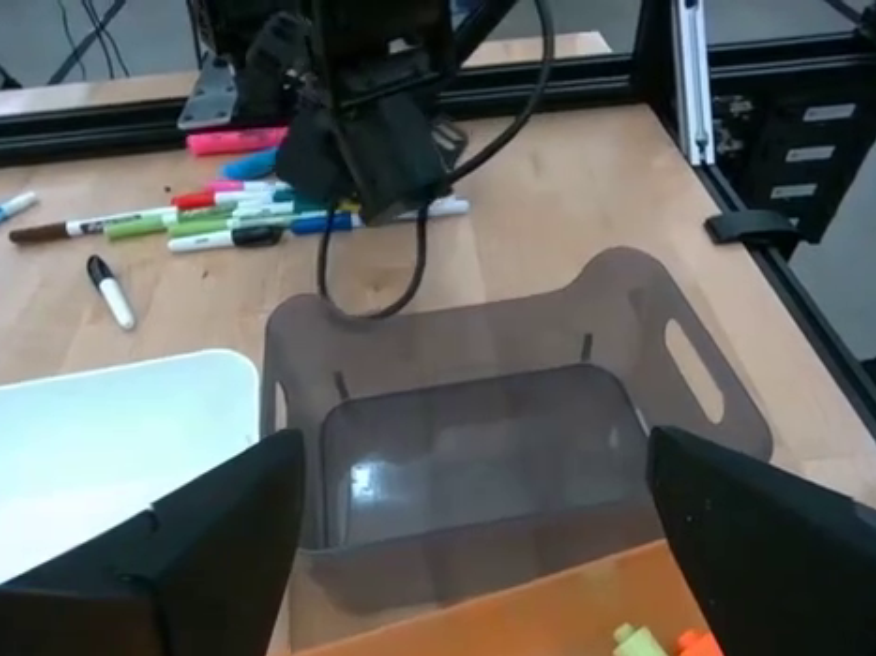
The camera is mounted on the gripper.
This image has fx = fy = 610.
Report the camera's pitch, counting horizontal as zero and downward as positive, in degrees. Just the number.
47
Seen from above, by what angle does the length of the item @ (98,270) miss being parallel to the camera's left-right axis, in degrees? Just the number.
50
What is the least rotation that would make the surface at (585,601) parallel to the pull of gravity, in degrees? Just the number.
5
